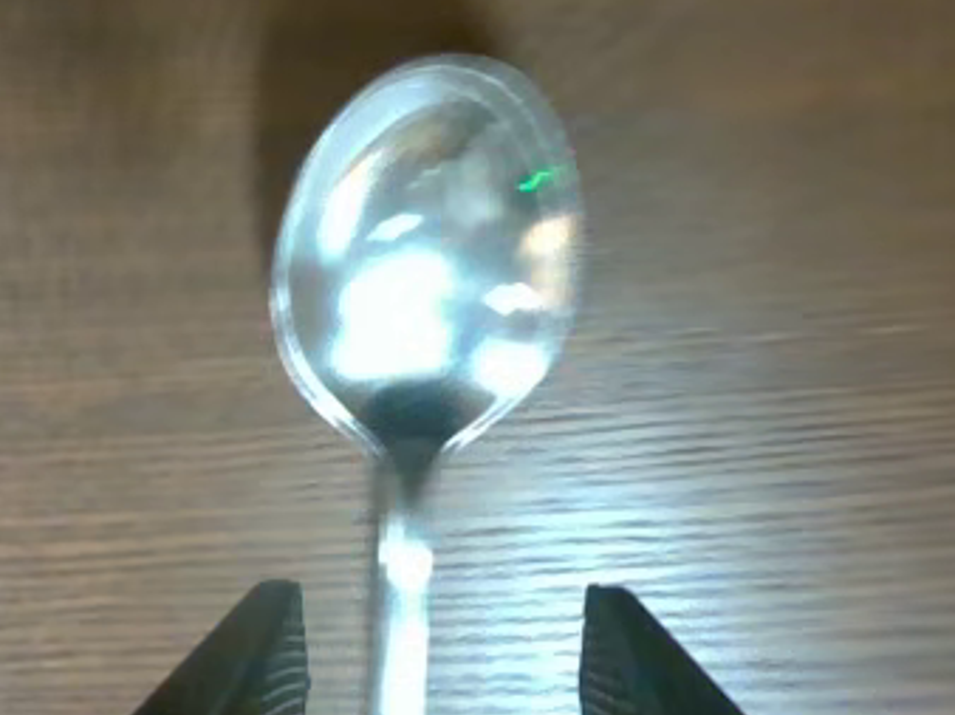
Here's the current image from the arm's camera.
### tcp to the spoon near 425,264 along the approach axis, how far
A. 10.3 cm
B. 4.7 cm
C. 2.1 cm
B. 4.7 cm

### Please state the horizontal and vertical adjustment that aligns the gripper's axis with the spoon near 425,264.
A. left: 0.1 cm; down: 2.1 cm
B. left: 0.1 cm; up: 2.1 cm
B. left: 0.1 cm; up: 2.1 cm

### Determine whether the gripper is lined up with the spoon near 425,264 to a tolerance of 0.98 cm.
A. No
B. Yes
A. No

